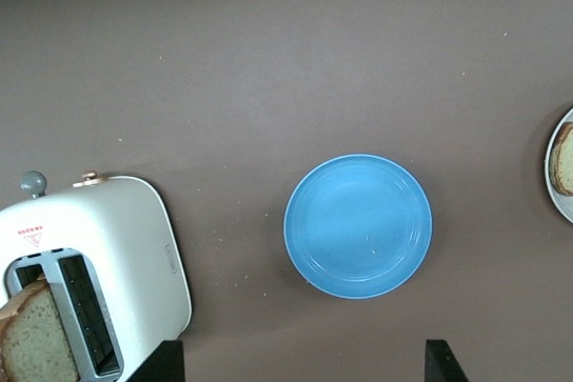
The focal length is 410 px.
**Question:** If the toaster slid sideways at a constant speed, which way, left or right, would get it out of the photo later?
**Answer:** right

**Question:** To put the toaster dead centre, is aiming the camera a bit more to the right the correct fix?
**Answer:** no

